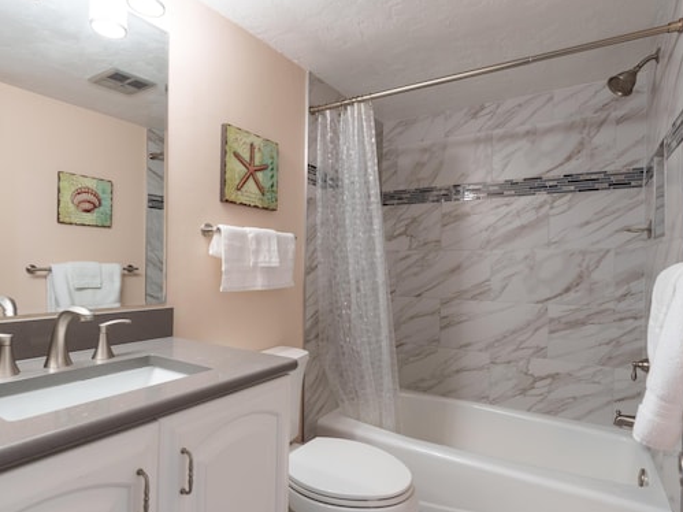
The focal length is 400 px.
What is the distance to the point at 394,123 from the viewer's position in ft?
9.51

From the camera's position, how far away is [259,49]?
186 centimetres

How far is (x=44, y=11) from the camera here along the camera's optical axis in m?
1.22

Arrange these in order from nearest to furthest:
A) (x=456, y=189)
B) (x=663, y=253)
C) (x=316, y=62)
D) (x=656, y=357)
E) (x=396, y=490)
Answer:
(x=656, y=357), (x=396, y=490), (x=663, y=253), (x=316, y=62), (x=456, y=189)

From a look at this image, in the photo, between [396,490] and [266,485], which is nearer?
[266,485]

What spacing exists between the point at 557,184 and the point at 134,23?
2.24 metres

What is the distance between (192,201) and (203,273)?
0.95 ft

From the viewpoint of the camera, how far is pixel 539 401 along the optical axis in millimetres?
2328

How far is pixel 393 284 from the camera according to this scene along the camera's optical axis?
2.86 meters

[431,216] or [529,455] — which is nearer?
[529,455]

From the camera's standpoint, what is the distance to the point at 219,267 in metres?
1.68

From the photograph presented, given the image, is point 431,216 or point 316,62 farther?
point 431,216

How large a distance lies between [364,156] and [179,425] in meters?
1.63

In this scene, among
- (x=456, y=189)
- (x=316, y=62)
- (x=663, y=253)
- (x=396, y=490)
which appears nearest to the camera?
(x=396, y=490)

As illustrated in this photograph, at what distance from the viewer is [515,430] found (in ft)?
7.25

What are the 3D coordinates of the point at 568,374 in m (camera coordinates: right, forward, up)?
(1.31, 2.27, -0.68)

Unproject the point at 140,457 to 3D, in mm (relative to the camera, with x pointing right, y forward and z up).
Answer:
(-395, 764, -397)

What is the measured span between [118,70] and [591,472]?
2716 mm

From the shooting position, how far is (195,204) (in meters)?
1.58

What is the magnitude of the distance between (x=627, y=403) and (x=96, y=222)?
105 inches

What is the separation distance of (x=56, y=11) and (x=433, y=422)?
2615 millimetres

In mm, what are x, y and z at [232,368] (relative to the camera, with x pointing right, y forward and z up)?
(-292, 1045, -302)

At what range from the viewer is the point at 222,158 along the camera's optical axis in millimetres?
1675
